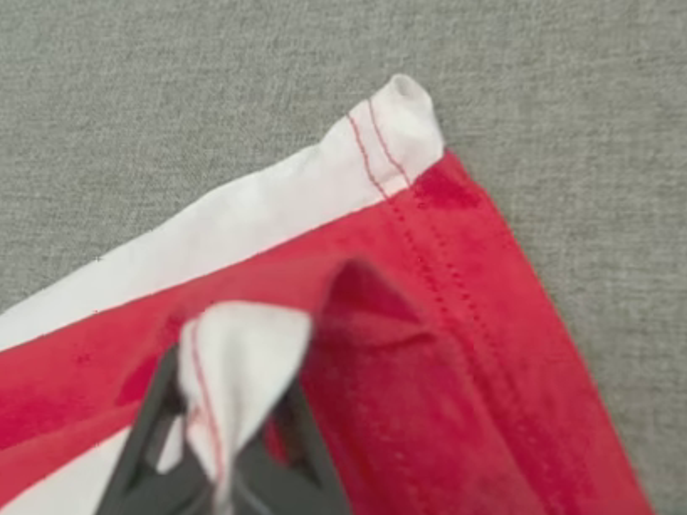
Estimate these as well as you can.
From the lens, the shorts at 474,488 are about 5.2 in away.
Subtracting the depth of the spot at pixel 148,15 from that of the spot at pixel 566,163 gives -2.5 in.
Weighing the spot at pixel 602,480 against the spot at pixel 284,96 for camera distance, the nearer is the spot at pixel 602,480.
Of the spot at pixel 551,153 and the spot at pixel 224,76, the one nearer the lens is the spot at pixel 551,153.
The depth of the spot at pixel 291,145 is 7.6 in.
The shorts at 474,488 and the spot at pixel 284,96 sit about 4.2 in from each other.
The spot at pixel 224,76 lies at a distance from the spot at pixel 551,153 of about 3.3 in.
